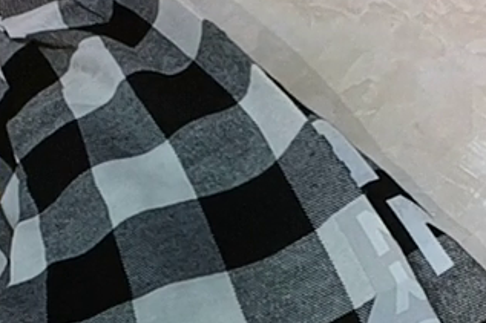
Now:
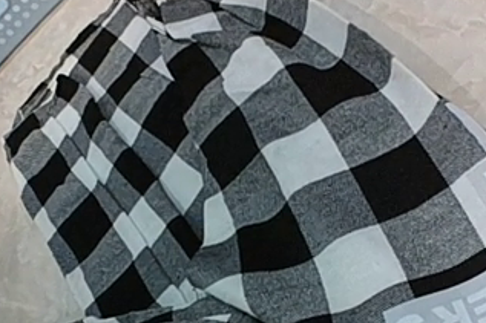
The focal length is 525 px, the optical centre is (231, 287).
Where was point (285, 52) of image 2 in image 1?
[128, 55]
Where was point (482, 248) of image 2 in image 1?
[350, 310]
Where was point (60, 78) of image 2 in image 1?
out of view
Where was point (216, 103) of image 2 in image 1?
[51, 111]
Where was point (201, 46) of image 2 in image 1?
[39, 46]
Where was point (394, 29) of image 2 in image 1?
[262, 20]
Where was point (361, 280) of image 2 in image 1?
out of view
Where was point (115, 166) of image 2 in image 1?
out of view
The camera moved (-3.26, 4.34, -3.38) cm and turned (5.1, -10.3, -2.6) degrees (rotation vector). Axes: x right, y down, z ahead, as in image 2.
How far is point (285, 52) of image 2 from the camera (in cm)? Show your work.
Match in image 1: (128, 55)
Lens distortion: too large to triangulate
Depth ≈ 27.4 cm
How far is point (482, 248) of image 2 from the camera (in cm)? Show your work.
Match in image 1: (350, 310)
Lens distortion: too large to triangulate
Depth ≈ 20.2 cm
